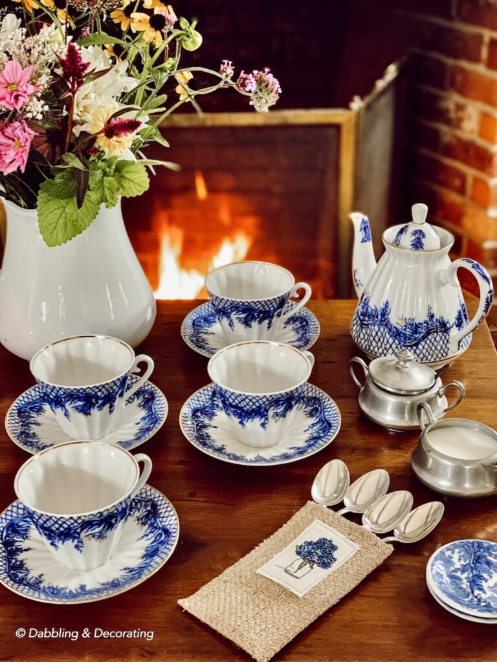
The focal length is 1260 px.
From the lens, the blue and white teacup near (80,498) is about 97.2 cm away.
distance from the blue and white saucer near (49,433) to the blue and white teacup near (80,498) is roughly 12.7 cm
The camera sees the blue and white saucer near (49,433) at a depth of 108.4 cm.
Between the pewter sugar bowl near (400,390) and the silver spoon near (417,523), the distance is 14.3 cm.
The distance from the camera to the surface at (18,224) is 112.8 cm.
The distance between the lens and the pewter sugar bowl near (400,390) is 107.1 cm.
